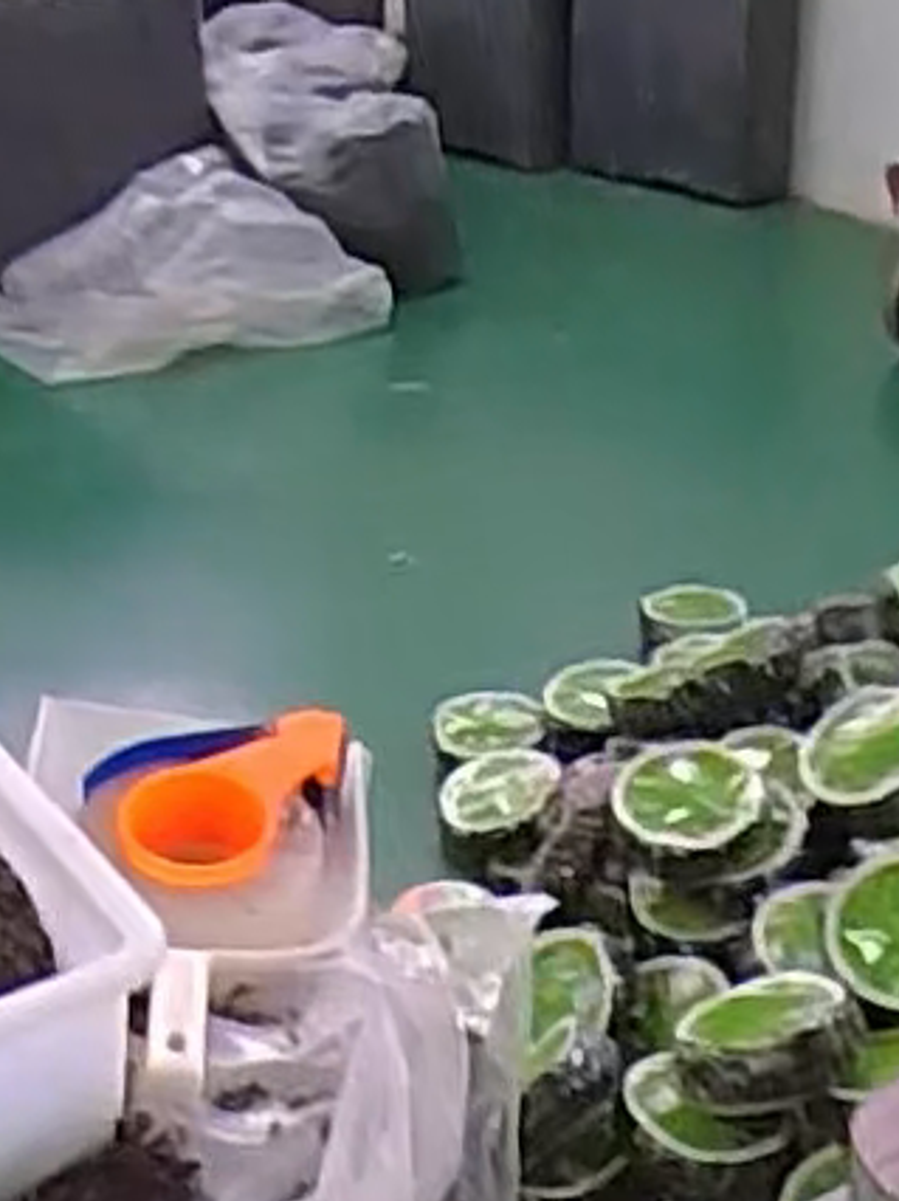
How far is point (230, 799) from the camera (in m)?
0.917
